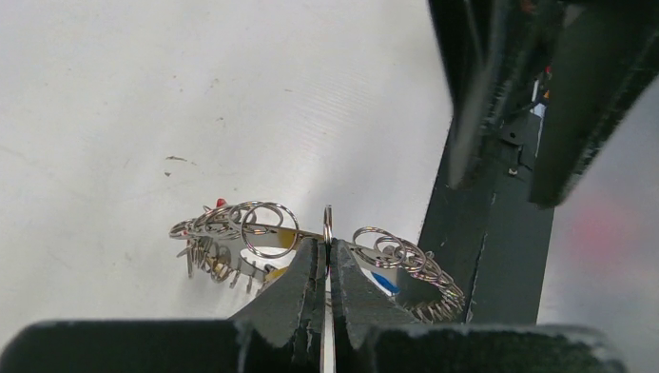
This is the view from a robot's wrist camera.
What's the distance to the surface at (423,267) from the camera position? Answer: 6.8 inches.
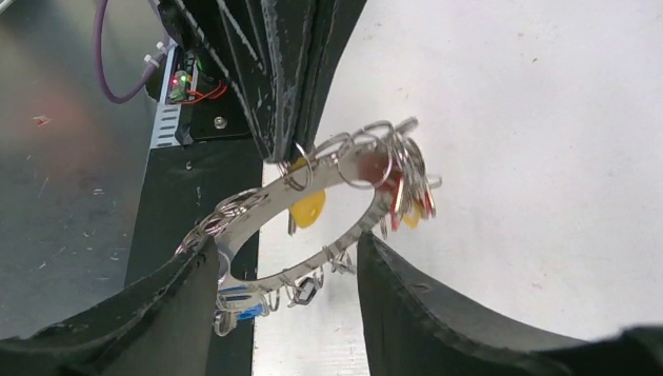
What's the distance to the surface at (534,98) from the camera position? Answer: 17.7 inches.
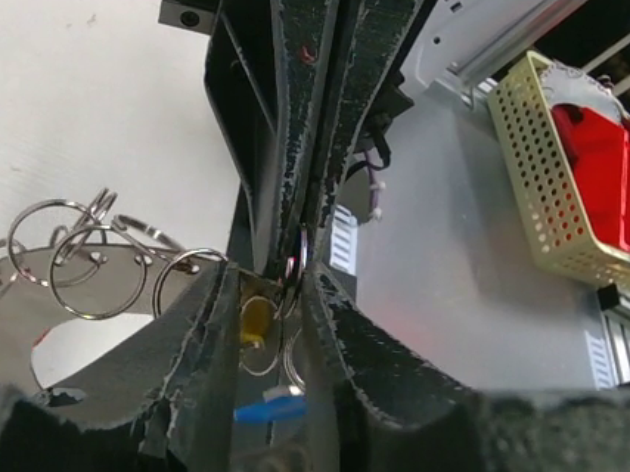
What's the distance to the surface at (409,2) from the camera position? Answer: 6.1 inches.
